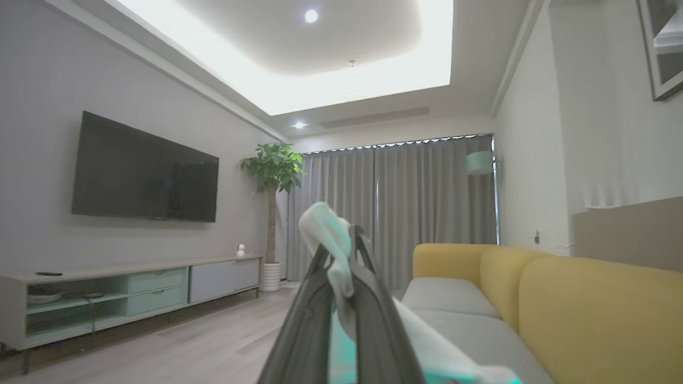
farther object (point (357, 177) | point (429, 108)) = point (357, 177)
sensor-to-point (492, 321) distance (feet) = 4.0
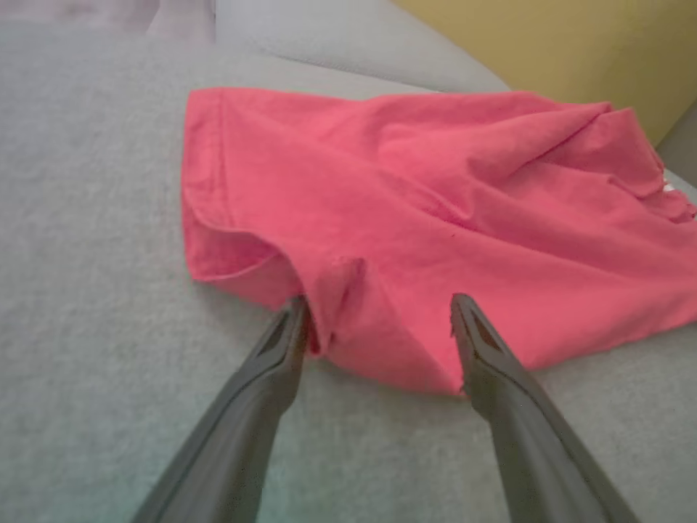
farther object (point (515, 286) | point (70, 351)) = point (515, 286)
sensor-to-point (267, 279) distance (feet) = 0.4
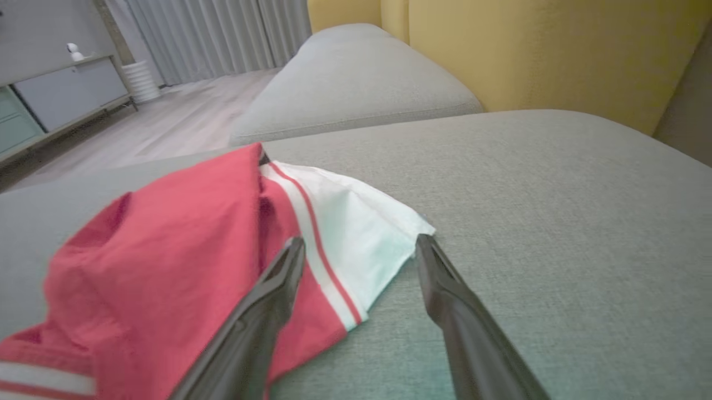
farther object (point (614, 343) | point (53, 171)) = point (53, 171)
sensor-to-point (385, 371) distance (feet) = 0.4
